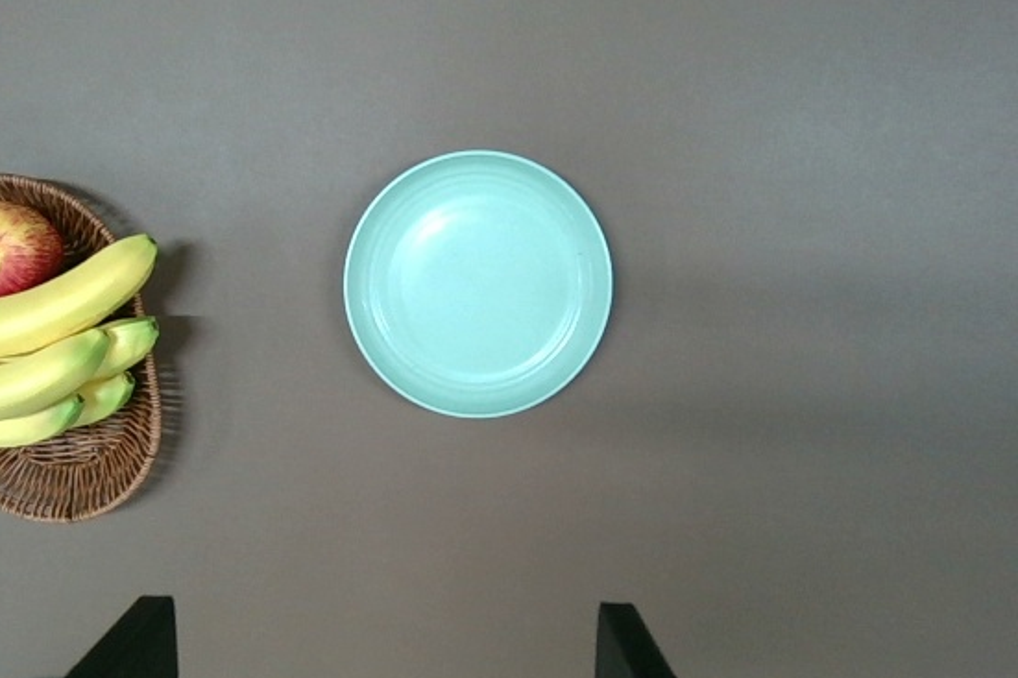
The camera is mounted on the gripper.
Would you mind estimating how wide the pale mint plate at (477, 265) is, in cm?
19.9cm, roughly.
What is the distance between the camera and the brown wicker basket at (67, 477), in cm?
I'd say 60.4cm.
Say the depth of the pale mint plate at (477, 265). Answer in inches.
Roughly 21.5in from the viewpoint.
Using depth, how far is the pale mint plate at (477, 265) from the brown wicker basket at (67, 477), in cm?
Best guess: 38.8cm.
